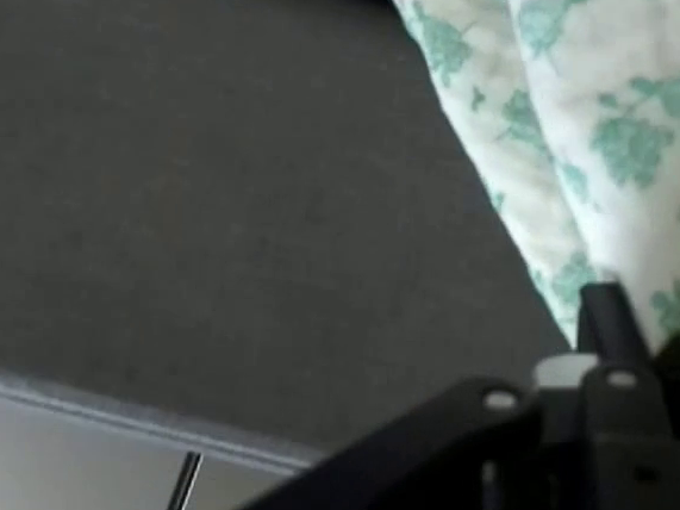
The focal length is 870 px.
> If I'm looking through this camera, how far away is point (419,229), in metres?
0.628 metres
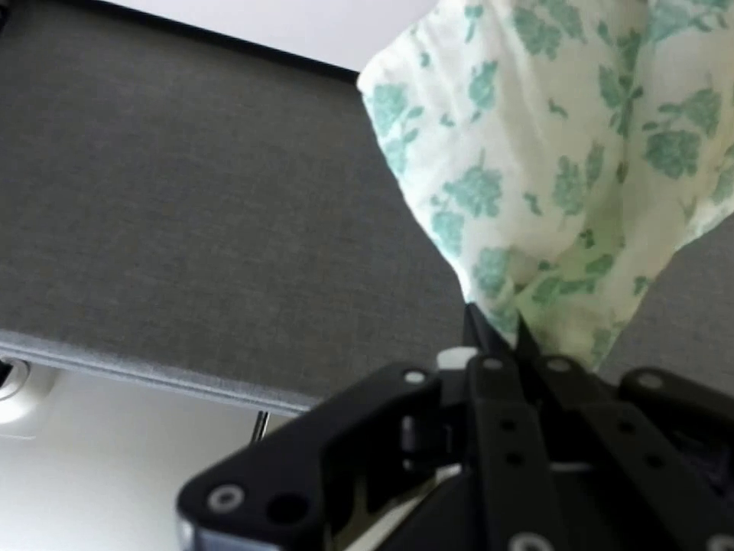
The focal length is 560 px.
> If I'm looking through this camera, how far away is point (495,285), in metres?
0.149 metres
